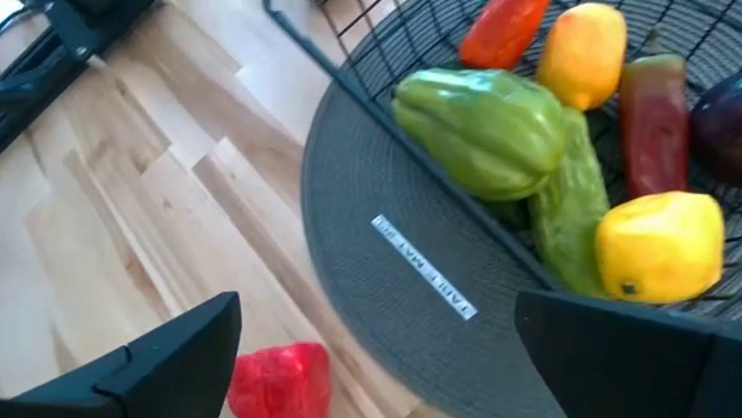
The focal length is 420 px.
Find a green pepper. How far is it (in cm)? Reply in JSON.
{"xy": [479, 115], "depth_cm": 22.0}
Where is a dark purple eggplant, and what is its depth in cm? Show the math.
Pixel: (719, 117)
Edge pixels: (719, 83), (719, 180)
Size in the image = 180 - 83 = 97 px
Real size ≈ 5.3 cm
Depth = focal length * real size / size in the image = 420 * 5.3 / 97 = 22.9 cm
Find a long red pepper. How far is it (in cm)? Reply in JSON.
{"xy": [652, 83], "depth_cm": 24.7}
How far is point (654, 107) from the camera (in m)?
0.243
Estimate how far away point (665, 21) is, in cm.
29.1
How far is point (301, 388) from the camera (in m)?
0.245
